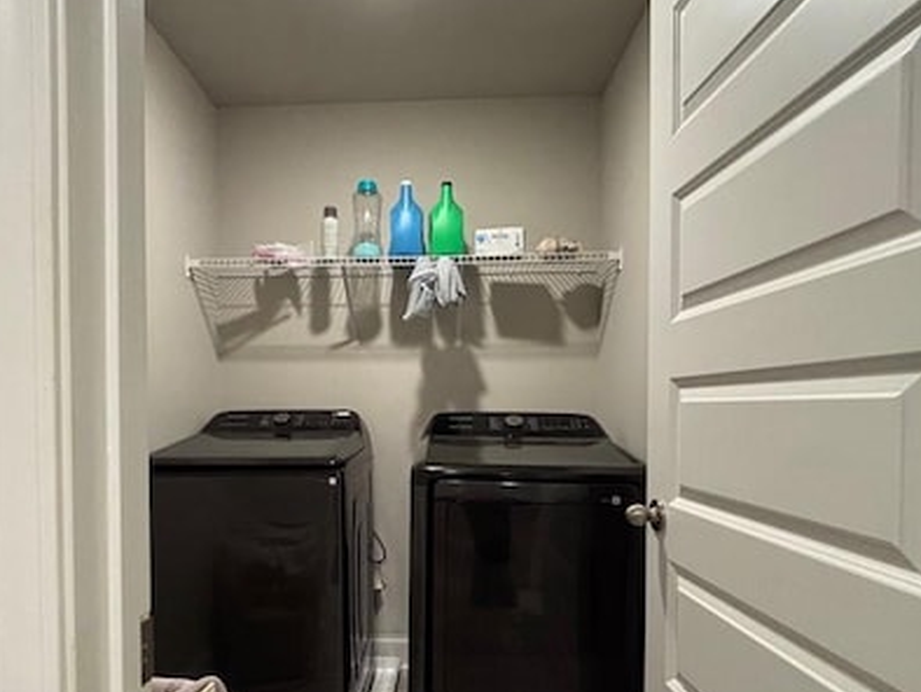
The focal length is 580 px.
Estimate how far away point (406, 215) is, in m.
2.289
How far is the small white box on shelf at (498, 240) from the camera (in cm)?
220.9
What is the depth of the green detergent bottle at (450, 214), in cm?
226.0
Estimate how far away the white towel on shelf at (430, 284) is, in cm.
216.2
